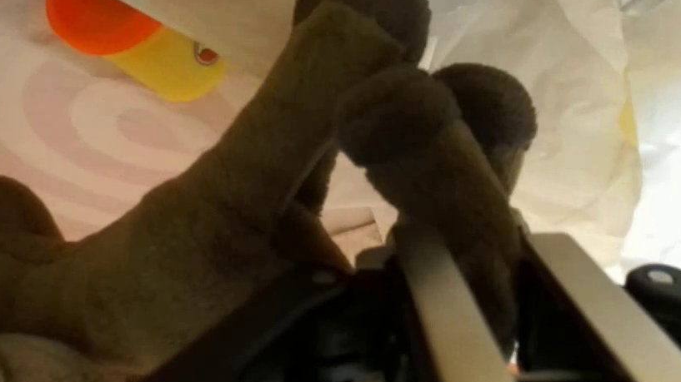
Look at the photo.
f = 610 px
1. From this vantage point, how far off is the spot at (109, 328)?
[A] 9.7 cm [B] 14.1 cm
B
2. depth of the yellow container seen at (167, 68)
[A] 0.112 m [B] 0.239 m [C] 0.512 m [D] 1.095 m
B
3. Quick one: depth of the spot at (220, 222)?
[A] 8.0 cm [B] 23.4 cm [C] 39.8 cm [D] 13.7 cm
D
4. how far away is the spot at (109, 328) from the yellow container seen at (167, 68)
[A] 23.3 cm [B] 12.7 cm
B
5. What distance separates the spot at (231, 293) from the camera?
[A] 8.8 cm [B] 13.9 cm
B
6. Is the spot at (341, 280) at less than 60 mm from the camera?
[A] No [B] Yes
A
